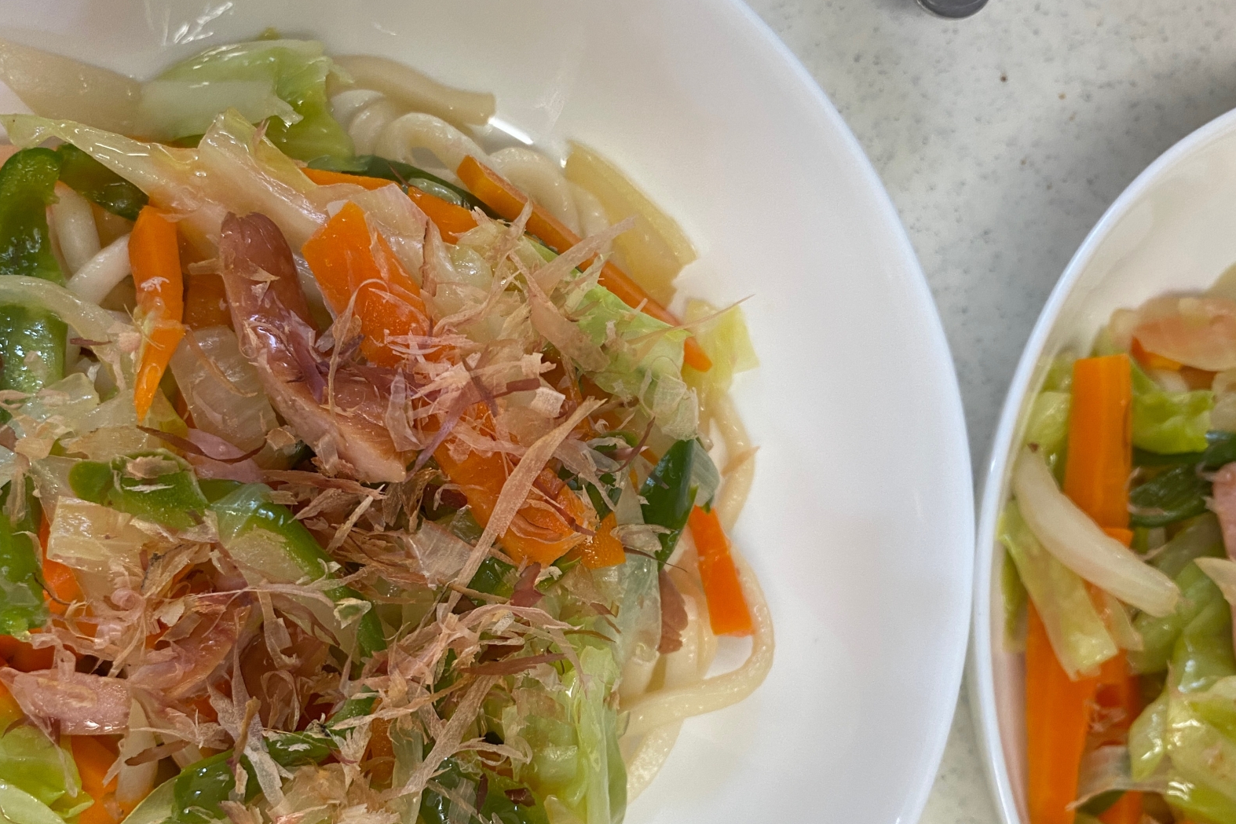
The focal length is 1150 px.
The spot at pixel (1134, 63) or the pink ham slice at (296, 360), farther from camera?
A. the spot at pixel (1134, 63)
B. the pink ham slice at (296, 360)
A
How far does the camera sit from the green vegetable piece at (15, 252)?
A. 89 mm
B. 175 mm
B
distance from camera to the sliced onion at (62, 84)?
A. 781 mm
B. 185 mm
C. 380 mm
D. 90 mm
B
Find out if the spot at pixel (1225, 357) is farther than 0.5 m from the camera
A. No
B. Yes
A
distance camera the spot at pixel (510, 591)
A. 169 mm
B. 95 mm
A
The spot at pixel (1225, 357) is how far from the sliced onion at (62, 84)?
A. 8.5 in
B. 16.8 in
A
